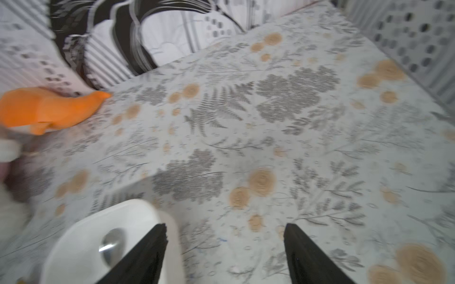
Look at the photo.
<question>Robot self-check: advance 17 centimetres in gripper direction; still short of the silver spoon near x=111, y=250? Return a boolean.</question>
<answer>False</answer>
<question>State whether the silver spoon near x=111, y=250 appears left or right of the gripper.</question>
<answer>left</answer>
